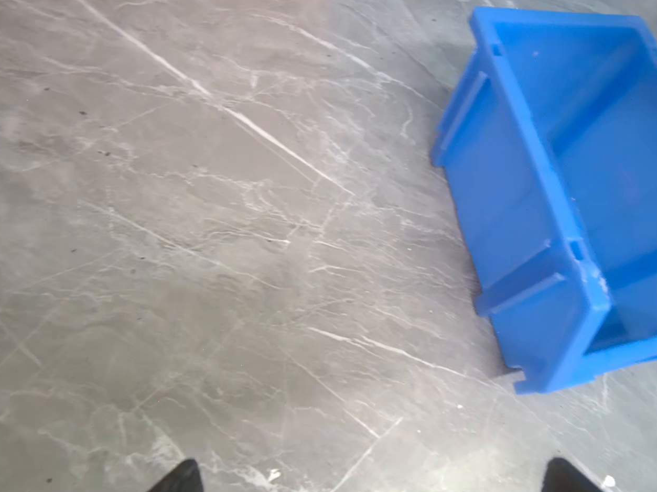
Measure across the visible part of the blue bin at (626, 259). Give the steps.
True size: about 24.4 cm
Edges: (548, 12), (651, 360)
Apparent size = sqrt((651 - 548)^2 + (360 - 12)^2) = 363 px
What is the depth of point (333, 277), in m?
0.276
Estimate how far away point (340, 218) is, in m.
0.293
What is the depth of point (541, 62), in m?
0.281
